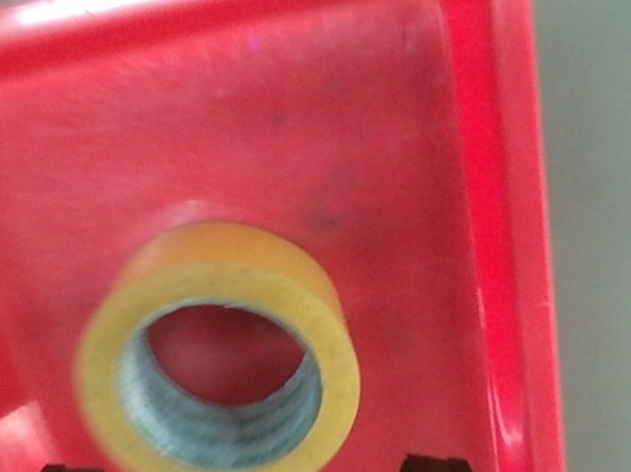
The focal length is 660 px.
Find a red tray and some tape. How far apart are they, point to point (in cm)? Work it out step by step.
Red tray: pixel (323, 87), depth: about 26.5 cm
Tape: pixel (200, 450), depth: about 28.4 cm
Difference in the image plane: about 16.2 cm
Depth difference = 28.4 - 26.5 = 1.9 cm
Total distance = sqrt(difference in the image plane^2 + depth difference^2) = sqrt(16.2^2 + 1.9^2) = 16.3 cm
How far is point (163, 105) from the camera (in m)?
0.27
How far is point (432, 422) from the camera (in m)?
0.33
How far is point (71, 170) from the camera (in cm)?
27.2
